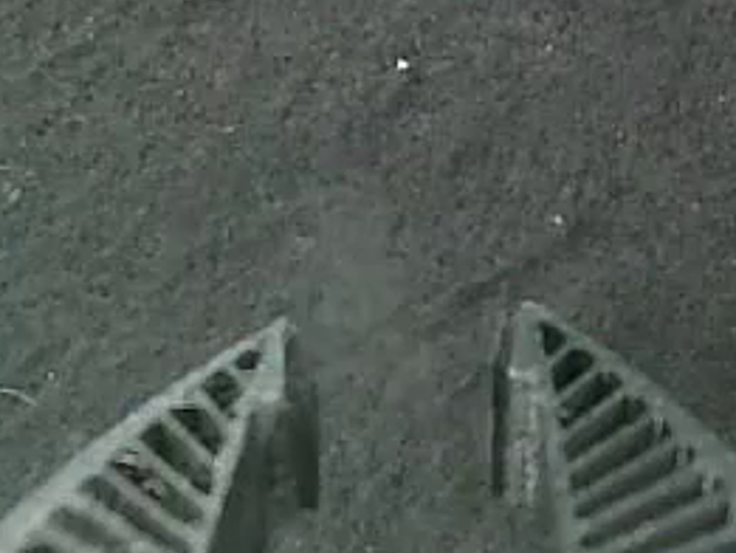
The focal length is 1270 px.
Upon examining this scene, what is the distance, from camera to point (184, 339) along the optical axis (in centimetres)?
17.6

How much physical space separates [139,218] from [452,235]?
1.75 inches

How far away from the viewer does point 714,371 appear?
16.4 cm

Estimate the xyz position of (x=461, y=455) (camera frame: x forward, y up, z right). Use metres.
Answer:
(0.168, -0.024, 0.012)

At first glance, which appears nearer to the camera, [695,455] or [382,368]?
[695,455]

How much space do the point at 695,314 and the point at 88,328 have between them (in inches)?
3.26

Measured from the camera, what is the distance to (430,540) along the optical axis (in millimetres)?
166

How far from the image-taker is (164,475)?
120 mm

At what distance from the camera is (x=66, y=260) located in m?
0.182

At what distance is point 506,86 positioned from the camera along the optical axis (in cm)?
17.7

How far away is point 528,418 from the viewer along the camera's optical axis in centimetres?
12.5

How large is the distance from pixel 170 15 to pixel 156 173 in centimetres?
2.4

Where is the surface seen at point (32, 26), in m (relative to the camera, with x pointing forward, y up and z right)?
(0.191, 0.037, -0.050)

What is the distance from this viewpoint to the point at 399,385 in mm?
170

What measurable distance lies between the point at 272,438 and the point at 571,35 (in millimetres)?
78

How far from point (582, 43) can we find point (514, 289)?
0.037m

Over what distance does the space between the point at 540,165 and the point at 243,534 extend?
2.90 inches

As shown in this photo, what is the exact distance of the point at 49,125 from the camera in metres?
0.187

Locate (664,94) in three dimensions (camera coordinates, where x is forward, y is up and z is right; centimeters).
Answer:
(17.3, 2.5, 4.1)

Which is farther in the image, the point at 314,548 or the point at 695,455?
the point at 314,548

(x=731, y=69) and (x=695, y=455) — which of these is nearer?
(x=695, y=455)
